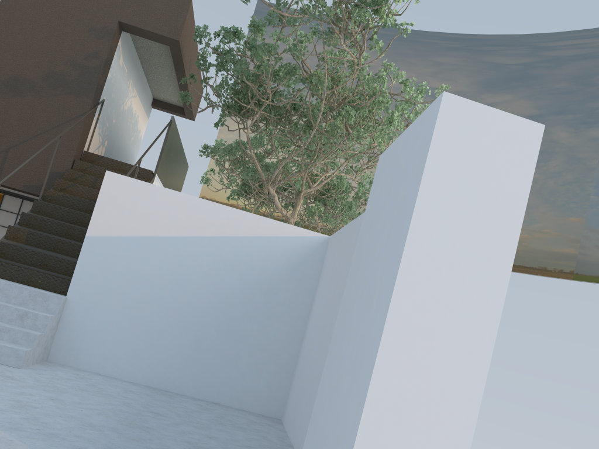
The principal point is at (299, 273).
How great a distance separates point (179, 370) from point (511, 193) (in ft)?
15.0

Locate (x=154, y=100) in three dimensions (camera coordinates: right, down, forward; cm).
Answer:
(-328, -389, 1166)

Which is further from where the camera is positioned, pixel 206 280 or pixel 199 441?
pixel 206 280

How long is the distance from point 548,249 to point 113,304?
15.2 m

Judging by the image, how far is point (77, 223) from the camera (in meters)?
7.00

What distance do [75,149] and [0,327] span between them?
376 centimetres

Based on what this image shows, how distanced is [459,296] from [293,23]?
20.7 feet

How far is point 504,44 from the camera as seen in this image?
759 inches

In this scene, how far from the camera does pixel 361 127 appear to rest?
7702mm

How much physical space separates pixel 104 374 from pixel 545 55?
62.4 feet

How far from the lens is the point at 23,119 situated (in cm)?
791

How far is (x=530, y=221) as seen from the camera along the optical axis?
17.5 m

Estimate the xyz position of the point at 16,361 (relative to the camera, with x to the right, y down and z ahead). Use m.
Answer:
(-2.73, 0.85, 4.98)

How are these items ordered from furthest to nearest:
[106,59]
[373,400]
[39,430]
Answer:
[106,59]
[39,430]
[373,400]

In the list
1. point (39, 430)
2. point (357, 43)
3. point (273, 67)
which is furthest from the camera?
point (273, 67)

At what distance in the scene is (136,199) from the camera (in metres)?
5.97

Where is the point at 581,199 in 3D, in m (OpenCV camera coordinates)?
(9.12, -2.38, 16.68)

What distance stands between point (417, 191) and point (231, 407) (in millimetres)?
4395

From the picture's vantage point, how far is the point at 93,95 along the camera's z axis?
8079 millimetres

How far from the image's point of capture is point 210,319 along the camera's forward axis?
5998 millimetres

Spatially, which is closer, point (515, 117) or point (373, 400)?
point (373, 400)

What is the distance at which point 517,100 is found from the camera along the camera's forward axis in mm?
18623

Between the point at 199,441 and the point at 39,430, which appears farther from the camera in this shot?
the point at 199,441
